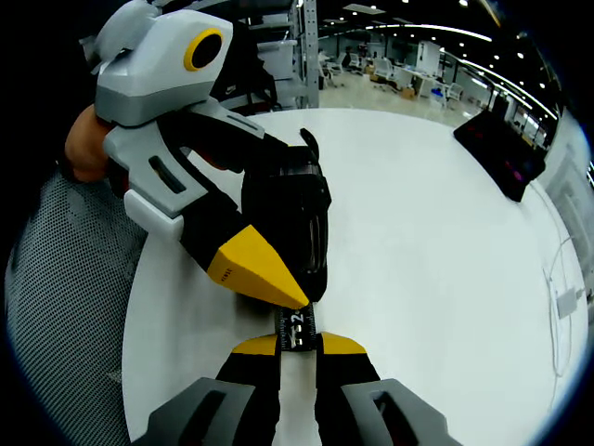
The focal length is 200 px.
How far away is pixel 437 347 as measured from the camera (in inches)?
4.42

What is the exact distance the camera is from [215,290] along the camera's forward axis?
0.155m

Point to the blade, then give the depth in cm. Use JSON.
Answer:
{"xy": [297, 321], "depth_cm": 11.2}

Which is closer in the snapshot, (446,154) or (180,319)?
(180,319)

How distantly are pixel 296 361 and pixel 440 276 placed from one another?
147 mm

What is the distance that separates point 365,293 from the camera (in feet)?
0.480

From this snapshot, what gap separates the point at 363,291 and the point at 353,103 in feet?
9.438

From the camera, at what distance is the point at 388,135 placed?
0.292 m

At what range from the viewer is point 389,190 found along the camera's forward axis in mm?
209

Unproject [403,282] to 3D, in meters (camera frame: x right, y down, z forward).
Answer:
(0.089, 0.040, 0.148)

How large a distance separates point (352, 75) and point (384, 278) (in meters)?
5.066

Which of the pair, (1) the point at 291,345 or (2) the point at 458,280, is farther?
(2) the point at 458,280

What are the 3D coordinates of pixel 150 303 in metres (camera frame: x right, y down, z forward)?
(-0.146, 0.067, 0.145)

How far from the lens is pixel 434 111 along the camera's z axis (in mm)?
2293

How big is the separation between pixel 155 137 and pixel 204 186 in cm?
4.8

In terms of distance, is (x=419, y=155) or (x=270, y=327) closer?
(x=270, y=327)

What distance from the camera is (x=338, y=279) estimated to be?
0.155m

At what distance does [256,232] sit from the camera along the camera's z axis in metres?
0.095
